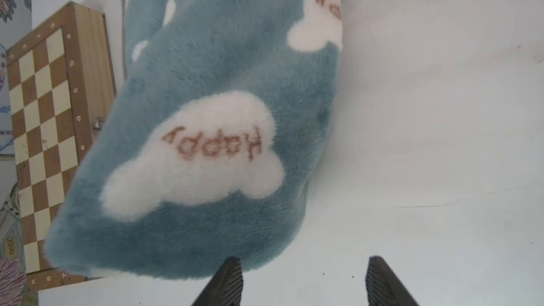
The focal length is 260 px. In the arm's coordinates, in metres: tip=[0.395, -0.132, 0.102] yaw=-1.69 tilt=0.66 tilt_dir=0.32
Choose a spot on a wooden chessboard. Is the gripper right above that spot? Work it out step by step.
Wooden chessboard: pixel (47, 126)
Spot straight below the gripper: (344, 223)
Error right in the picture ≈ -0.284 m
Error up in the picture ≈ 0.073 m
Picture right, in the arm's axes = (cos(yaw), sin(yaw)) = (cos(-1.69), sin(-1.69)) = (-0.119, -0.993)
Picture up, in the arm's axes = (-sin(yaw), cos(yaw)) = (0.993, -0.119)
Move = error right * picture right + error up * picture up = -0.284 * (-0.119, -0.993) + 0.073 * (0.993, -0.119) = (0.106, 0.273) m
Target = tip + move = (0.395, -0.132) + (0.106, 0.273) = (0.501, 0.141) m
Distance to move = sqrt(0.106^2 + 0.273^2) = 0.293 m
Lined up (within 0.02 m)? 0.293 >= 0.02, so no
